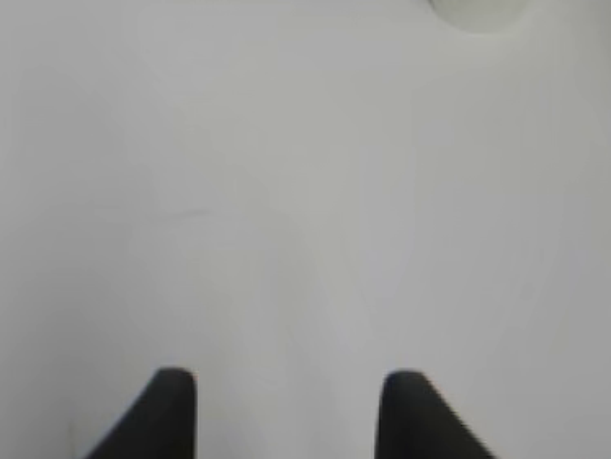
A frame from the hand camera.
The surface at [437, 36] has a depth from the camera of 437 millimetres.
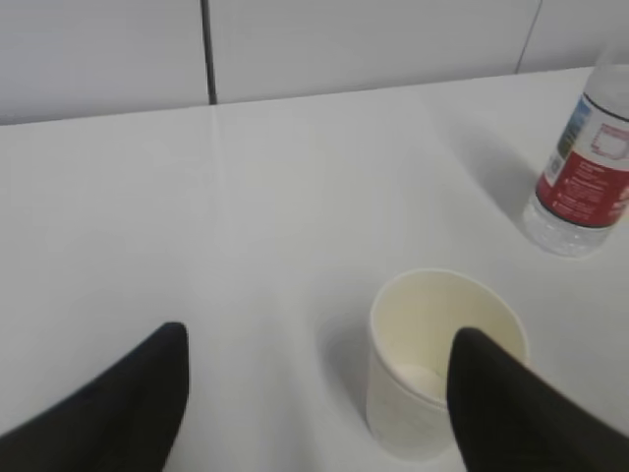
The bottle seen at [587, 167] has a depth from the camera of 316 millimetres.
